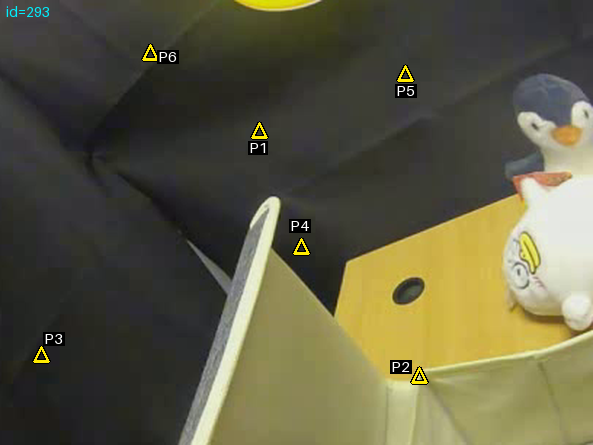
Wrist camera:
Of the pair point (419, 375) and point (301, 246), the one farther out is point (301, 246).
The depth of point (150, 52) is 31.5 in.
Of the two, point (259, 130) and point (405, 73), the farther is point (259, 130).
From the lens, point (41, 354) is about 24.7 in away.
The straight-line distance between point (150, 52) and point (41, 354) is 25.0 in.
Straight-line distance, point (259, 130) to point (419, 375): 24.8 in.
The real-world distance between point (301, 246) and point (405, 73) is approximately 18.1 in.
